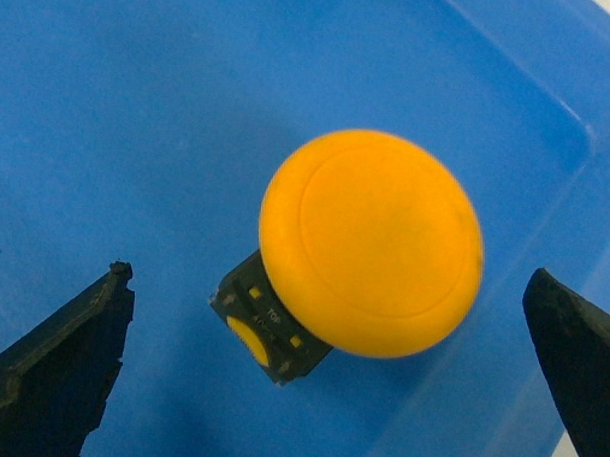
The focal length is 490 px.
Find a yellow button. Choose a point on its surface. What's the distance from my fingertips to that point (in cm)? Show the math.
Where the fingertips would meet: at (324, 290), depth ≈ 10.1 cm
Yellow button: at (372, 242), depth ≈ 7.6 cm
Ahead = object depth - fingertip depth = 7.6 - 10.1 = -2.5 cm
Right of the fingertips ≈ 0.5 cm
Down from the fingertips ≈ -1.3 cm
Total distance = √(ahead² + right² + down²) = √((-2.5)² + 0.5² + (-1.3)²) = 2.9 cm
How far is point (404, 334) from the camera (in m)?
0.07
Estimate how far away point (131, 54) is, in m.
0.17
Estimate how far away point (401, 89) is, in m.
0.19
